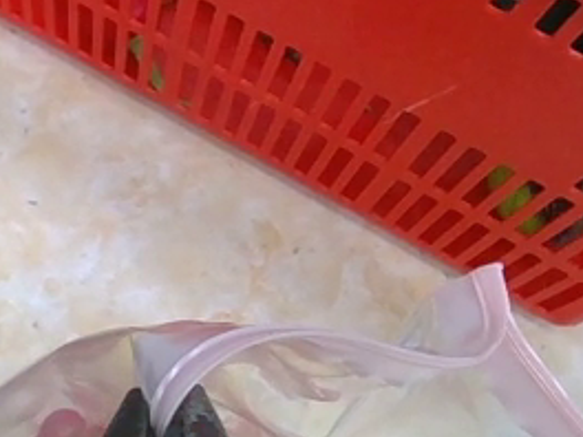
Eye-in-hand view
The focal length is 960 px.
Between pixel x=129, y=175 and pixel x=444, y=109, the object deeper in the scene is pixel x=129, y=175.
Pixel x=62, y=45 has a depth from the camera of 515 millimetres.
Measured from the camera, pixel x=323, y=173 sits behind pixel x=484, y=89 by 111 millimetres.
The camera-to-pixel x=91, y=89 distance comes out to 526 millimetres.
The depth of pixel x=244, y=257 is 504 millimetres.
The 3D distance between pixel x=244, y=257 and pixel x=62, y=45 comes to 152 millimetres.
